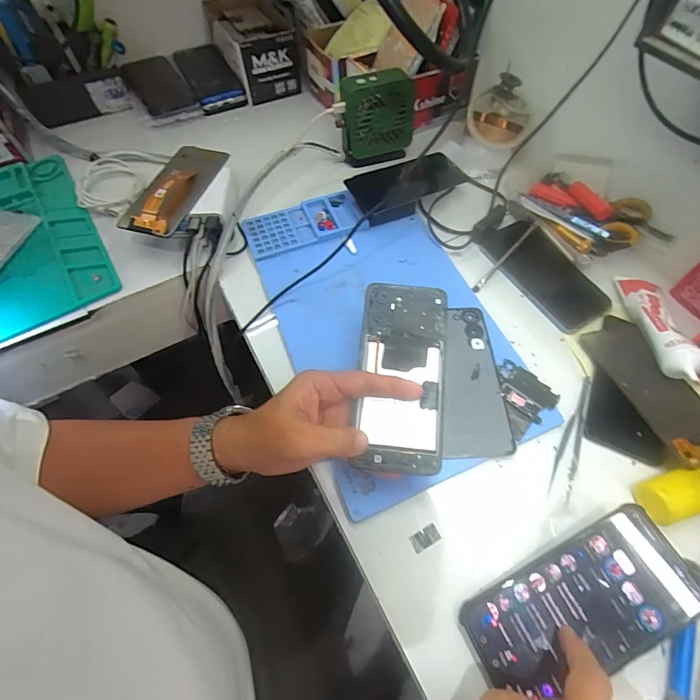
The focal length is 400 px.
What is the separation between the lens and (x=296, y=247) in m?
0.477

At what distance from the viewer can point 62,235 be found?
1.675 ft

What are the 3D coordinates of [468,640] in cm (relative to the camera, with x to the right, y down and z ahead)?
(8.8, 21.3, 30.0)

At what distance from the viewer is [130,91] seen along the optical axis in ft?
2.080

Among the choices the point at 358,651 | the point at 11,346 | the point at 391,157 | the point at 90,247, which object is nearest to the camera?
the point at 11,346

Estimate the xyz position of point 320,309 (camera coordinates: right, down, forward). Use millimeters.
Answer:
(-32, -48, 449)

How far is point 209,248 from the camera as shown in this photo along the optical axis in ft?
1.575

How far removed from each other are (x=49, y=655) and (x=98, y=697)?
0.039 meters

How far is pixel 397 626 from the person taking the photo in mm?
307

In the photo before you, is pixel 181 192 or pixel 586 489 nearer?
pixel 586 489

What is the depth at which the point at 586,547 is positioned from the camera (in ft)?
0.988

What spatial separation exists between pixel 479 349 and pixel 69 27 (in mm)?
758

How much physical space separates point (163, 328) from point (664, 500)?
0.554 metres

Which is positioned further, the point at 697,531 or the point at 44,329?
the point at 44,329

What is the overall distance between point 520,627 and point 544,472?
0.122 meters

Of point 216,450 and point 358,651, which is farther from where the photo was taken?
point 358,651

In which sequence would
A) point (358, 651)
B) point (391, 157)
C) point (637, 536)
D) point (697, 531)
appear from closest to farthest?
point (637, 536)
point (697, 531)
point (391, 157)
point (358, 651)

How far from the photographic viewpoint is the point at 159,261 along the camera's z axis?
19.35 inches

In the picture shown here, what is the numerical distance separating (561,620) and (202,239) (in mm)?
503

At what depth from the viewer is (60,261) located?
493 millimetres

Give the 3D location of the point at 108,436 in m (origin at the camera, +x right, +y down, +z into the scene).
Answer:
(-0.216, 0.076, 0.377)

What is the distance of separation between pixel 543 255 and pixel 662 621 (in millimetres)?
378

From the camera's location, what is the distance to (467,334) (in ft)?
1.368
